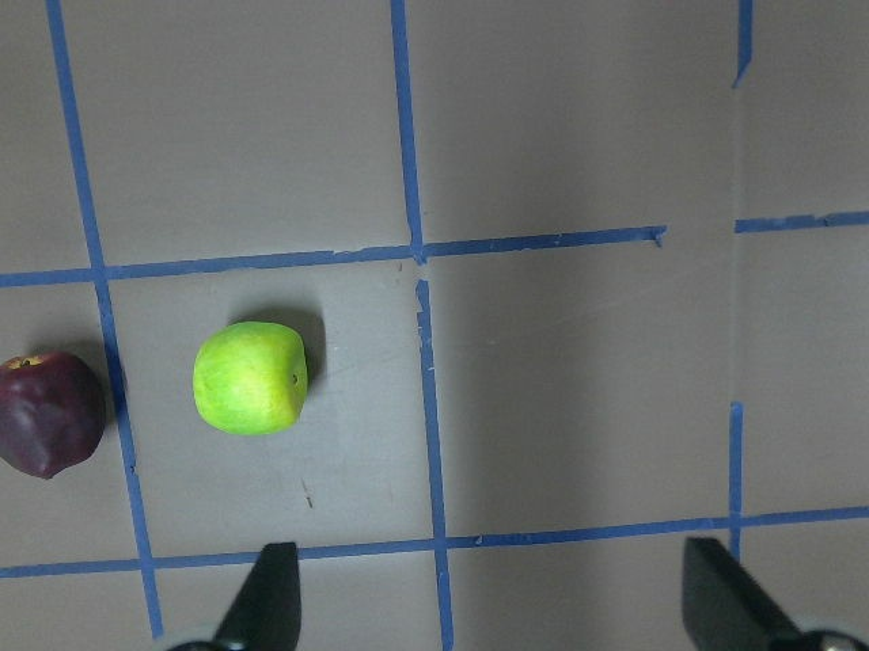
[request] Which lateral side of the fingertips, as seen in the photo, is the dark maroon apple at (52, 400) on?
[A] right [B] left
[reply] [B] left
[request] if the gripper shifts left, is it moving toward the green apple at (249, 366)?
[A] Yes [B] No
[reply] [A] Yes
